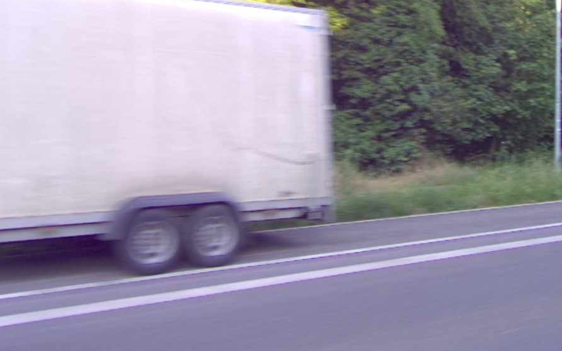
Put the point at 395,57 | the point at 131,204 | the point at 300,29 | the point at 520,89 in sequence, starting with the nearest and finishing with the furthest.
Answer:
1. the point at 131,204
2. the point at 300,29
3. the point at 395,57
4. the point at 520,89

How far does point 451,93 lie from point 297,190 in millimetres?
12992

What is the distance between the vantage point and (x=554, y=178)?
45.7ft

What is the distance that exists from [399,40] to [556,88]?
25.1 ft

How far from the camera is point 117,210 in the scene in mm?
5989

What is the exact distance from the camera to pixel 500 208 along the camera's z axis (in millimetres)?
11063

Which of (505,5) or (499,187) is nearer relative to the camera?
(499,187)

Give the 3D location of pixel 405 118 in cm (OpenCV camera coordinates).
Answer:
(344, -155, 1757)

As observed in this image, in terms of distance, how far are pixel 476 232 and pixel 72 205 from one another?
5.30 meters

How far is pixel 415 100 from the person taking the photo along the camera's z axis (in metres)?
17.0

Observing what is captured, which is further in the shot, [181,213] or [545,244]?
[545,244]

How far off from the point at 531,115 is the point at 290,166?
17.8 m

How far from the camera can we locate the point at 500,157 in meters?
21.7

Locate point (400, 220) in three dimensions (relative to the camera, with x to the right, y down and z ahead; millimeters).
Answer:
(1787, 625, 9654)

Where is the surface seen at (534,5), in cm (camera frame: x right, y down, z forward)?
(960, -621, 2378)

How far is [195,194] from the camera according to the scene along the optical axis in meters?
6.48

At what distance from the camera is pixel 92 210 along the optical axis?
598 cm

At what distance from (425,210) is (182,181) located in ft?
18.2

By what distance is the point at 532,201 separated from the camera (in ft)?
39.6

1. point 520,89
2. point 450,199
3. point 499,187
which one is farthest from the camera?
point 520,89

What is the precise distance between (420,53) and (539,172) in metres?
4.88

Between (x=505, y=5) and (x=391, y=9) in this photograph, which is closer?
(x=391, y=9)

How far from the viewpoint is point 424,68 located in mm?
17146
